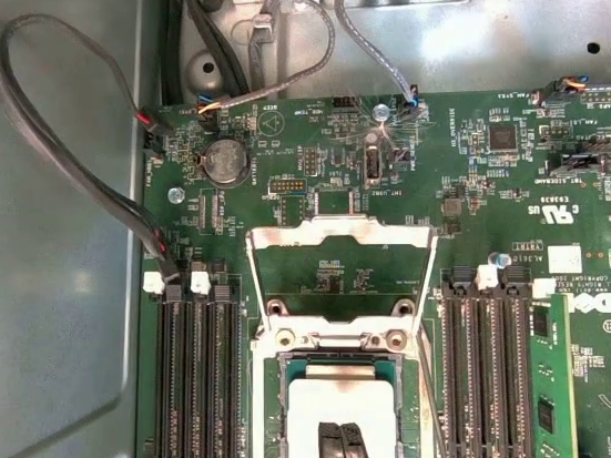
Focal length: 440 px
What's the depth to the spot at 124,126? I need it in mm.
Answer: Its depth is about 193 millimeters.
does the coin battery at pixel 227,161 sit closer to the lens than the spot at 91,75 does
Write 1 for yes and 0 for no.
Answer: 0
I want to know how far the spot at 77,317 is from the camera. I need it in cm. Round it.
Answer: I'd estimate 15 centimeters.
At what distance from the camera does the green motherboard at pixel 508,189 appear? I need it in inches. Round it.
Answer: 8 inches or so.
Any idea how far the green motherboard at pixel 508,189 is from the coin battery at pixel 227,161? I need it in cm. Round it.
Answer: About 12 centimeters apart.
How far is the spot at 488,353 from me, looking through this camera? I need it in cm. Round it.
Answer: Estimated at 18 centimeters.
